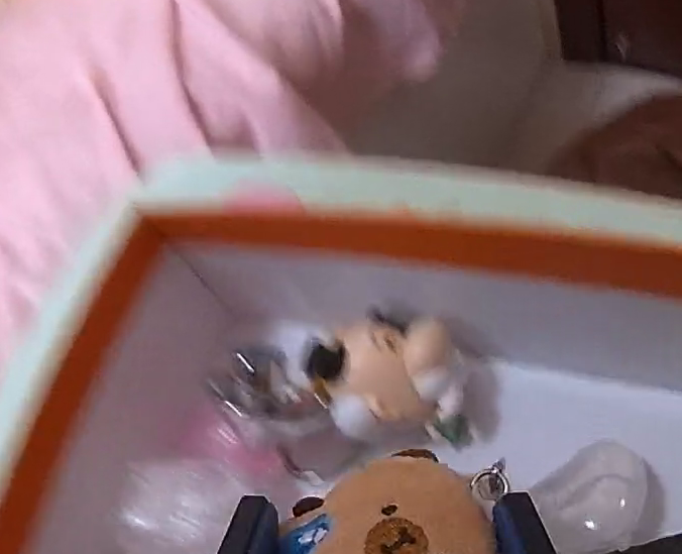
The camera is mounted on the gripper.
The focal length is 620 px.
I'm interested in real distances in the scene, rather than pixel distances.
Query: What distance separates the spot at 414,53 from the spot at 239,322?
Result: 0.397 meters
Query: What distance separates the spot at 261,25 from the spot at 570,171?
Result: 0.346 meters
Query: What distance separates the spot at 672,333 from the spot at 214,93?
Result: 0.357 meters
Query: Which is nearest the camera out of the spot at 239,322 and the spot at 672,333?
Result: The spot at 672,333
